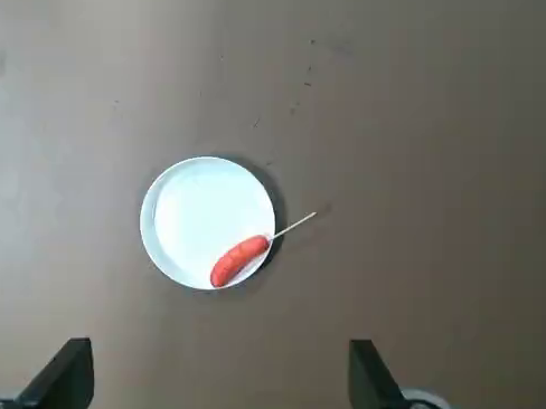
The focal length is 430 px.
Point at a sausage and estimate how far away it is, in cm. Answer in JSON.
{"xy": [247, 250], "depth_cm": 57.8}
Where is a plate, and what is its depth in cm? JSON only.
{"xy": [207, 203], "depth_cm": 59.5}
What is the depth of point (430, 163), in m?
0.58
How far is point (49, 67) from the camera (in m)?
0.59
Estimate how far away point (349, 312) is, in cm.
61.0
